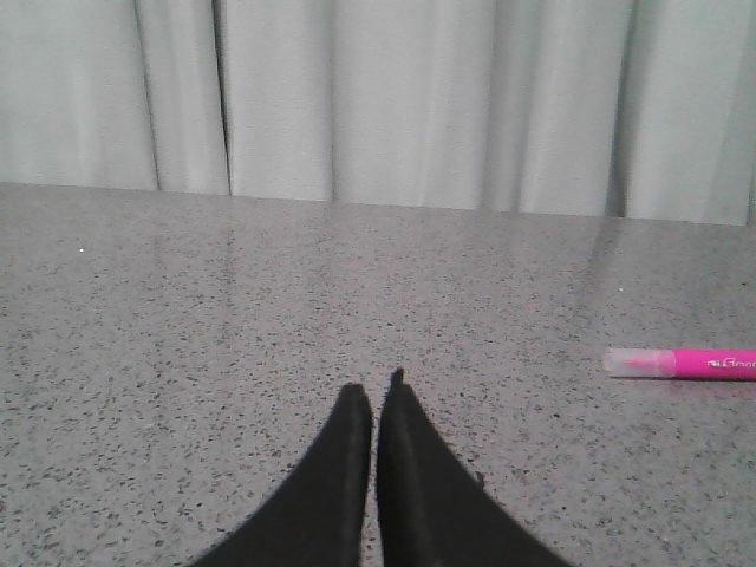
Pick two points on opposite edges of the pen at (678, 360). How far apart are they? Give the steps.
Real span ~ 1.6 cm
Endpoints: (678, 378), (679, 348)
Span in pixels = sqrt((679 - 678)**2 + (378 - 348)**2) = 30 px
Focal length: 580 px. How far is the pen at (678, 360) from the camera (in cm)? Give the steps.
Depth = focal length * real span / span in pixels = 580 * 1.6 / 30 = 30.9 cm
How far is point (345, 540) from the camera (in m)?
0.065
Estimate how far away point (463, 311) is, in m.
0.383
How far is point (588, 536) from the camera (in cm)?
21.5
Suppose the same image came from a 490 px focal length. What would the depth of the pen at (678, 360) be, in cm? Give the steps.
Depth = focal length * real span / span in pixels = 490 * 1.6 / 30 = 26.1 cm
